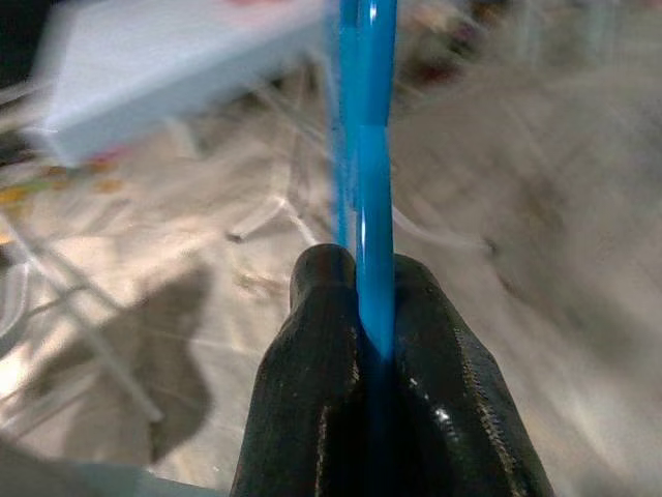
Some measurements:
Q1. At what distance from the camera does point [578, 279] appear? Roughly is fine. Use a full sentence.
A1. Seen from the camera, point [578, 279] lies at a depth of 912 mm.

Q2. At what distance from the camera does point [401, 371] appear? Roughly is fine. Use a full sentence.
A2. Seen from the camera, point [401, 371] lies at a depth of 62 mm.

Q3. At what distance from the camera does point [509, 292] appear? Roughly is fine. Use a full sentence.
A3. Seen from the camera, point [509, 292] lies at a depth of 934 mm.

